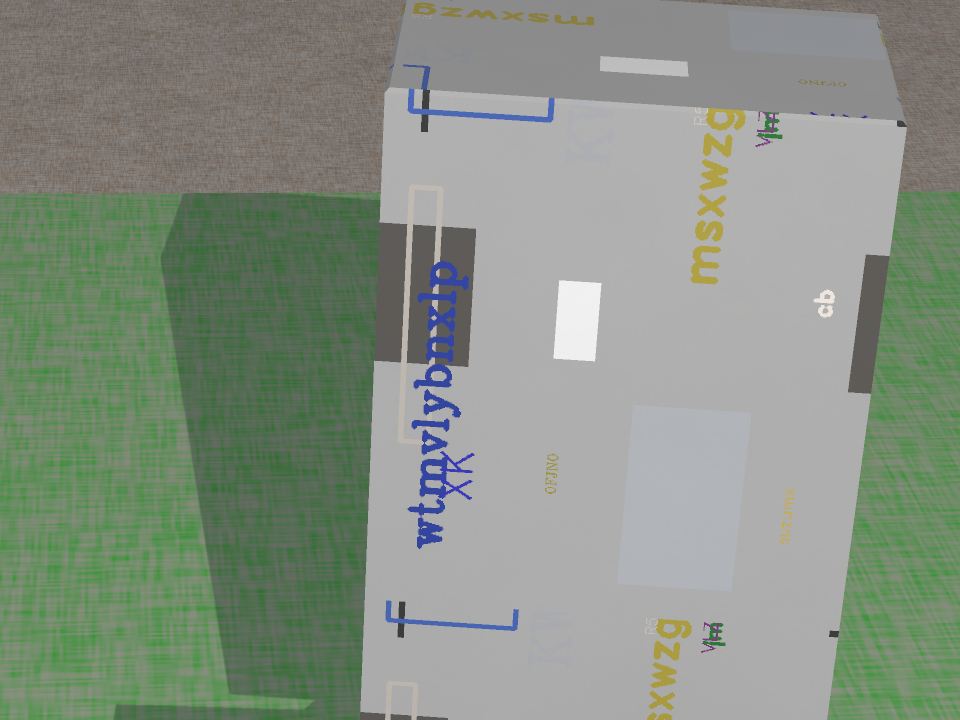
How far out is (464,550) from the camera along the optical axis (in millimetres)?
557

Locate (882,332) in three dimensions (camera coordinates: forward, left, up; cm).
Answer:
(119.9, -18.0, 1.2)

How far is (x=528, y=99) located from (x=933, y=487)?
597 mm

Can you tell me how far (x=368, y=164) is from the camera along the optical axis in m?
3.476

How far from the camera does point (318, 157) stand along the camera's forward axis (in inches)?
137.31

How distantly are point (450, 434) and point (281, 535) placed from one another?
47.8cm

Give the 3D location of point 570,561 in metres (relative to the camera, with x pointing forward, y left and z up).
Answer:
(0.558, -0.019, -0.042)

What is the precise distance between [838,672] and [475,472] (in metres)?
0.432

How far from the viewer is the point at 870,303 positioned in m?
0.528

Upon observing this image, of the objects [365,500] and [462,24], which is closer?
[462,24]

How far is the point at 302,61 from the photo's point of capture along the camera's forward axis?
3794mm

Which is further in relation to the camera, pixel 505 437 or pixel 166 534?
pixel 166 534

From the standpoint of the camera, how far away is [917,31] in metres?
4.042

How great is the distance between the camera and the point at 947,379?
1161 millimetres

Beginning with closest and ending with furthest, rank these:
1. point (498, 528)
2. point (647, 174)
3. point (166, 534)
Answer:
1. point (647, 174)
2. point (498, 528)
3. point (166, 534)

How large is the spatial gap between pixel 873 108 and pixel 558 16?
0.241 ft

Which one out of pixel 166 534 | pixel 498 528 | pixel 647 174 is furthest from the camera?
pixel 166 534

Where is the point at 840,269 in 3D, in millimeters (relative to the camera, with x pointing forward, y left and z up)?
(525, -70, 18)

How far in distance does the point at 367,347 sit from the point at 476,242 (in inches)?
25.01

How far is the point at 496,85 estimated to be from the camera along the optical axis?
20.33 inches

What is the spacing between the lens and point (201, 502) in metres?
1.034

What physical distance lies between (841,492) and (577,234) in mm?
79

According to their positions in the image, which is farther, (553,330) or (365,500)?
(365,500)
